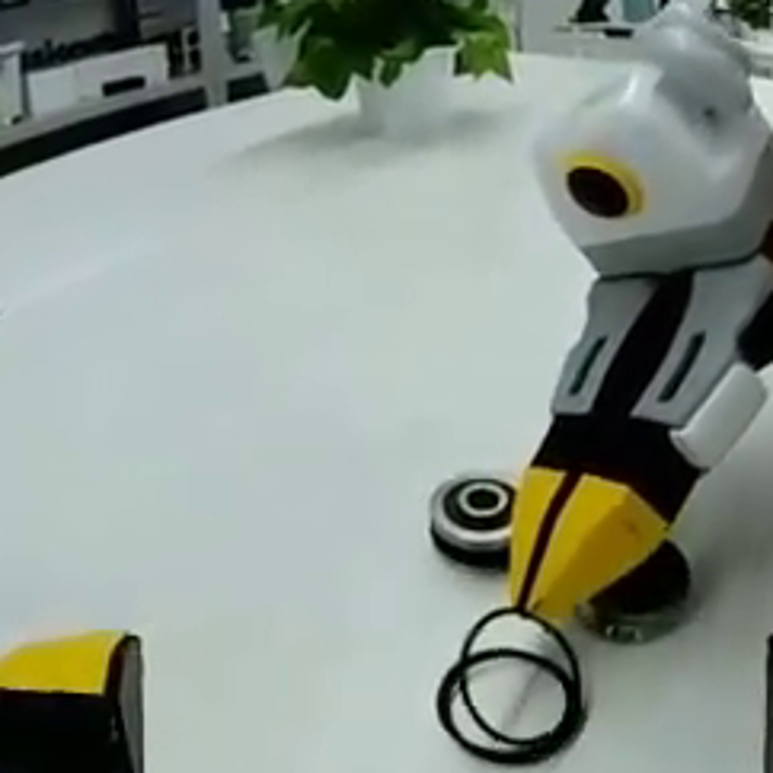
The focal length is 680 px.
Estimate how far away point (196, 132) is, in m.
1.055
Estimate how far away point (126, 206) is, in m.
0.700
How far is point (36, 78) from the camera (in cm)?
192.2
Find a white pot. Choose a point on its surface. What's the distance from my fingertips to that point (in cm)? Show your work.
Where the fingertips would meet: at (501, 653), depth ≈ 11.6 cm
White pot: at (410, 107), depth ≈ 92.3 cm
Forward = object depth − fingertip depth = 92.3 − 11.6 = 80.7 cm
Right of the fingertips ≈ -10.6 cm
Down from the fingertips ≈ -38.5 cm
Straight-line distance = √(forward² + right² + down²) = √(80.7² + (-10.6)² + (-38.5)²) = 90.0 cm
